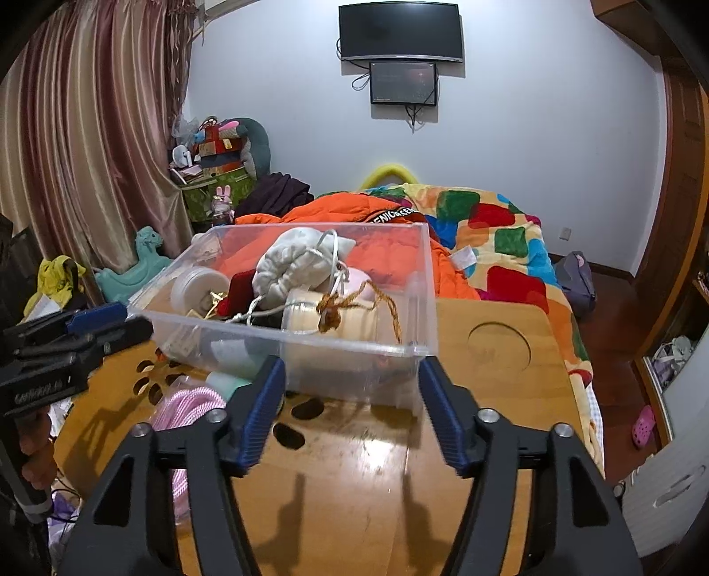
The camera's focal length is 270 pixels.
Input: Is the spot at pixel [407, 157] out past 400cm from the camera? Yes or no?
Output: No
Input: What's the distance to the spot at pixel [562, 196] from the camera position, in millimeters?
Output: Approximately 1344mm.
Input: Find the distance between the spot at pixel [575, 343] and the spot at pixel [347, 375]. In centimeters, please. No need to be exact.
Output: Roughly 52cm.
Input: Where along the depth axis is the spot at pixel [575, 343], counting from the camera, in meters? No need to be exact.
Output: The camera is 0.40m from the spot at pixel [575, 343].
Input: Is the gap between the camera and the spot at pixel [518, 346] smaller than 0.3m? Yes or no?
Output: Yes
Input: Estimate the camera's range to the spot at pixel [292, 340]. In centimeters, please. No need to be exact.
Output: I'd estimate 16cm.
